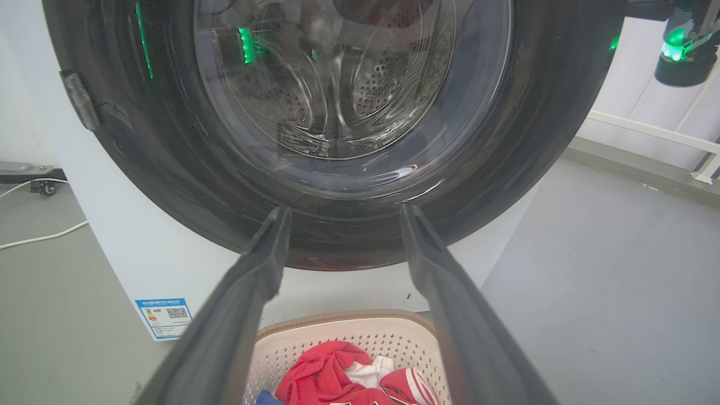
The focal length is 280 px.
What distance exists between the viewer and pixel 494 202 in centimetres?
34.8

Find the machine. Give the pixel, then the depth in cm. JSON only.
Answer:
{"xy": [141, 247], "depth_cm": 34.5}

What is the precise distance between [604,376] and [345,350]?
0.537 m

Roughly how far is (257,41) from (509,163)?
309 mm

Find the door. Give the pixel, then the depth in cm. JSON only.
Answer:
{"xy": [169, 185], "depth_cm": 27.0}

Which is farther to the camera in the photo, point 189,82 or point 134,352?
point 134,352

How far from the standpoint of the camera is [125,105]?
0.743 feet

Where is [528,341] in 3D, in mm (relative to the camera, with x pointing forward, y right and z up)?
(560, 355, -304)

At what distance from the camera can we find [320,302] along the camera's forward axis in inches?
18.84

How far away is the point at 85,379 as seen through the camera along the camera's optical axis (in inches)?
16.66

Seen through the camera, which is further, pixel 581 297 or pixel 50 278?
pixel 581 297

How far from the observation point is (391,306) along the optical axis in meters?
0.536

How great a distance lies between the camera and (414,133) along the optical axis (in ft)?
1.214

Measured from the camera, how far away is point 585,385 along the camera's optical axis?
50.5 cm

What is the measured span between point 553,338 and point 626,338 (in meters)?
0.189

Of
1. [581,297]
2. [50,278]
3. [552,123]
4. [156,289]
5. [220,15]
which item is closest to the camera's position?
[220,15]

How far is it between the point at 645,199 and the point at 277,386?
1.586 m

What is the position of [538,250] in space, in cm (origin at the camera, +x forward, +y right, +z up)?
(82.3, 54.7, -16.5)

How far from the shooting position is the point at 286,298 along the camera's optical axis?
454 mm
